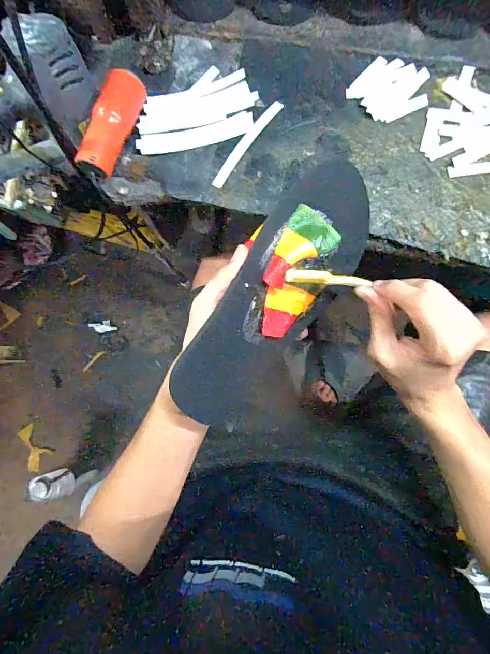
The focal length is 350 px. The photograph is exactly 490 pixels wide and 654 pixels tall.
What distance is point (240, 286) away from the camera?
0.326 meters

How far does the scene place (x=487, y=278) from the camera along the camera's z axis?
40.2 centimetres

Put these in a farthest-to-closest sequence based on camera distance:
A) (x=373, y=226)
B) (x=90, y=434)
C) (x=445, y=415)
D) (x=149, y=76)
(x=90, y=434)
(x=149, y=76)
(x=373, y=226)
(x=445, y=415)

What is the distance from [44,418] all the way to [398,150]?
1072mm

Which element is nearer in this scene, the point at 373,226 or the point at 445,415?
the point at 445,415

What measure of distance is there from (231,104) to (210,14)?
0.422 feet

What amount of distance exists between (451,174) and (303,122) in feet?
0.607

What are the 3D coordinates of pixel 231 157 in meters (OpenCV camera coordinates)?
(-0.016, -0.209, 0.431)

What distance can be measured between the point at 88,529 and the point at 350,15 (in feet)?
2.093

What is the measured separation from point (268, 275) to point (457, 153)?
0.954 feet

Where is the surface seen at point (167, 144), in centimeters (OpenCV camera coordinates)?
(-9.6, -22.7, 43.6)

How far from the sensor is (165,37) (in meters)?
0.464

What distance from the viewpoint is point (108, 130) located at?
405 millimetres

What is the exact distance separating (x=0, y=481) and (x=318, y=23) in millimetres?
1298

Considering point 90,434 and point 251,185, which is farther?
point 90,434

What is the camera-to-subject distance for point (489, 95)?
41.3cm

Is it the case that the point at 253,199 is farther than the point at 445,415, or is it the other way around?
the point at 253,199

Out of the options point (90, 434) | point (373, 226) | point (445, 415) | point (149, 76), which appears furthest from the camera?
point (90, 434)

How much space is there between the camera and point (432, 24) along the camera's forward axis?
1.375ft

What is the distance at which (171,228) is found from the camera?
48.5 centimetres

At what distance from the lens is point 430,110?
42.3 cm

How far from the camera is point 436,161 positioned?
16.24 inches

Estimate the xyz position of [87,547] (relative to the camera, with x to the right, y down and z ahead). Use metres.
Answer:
(-0.144, 0.201, 0.325)
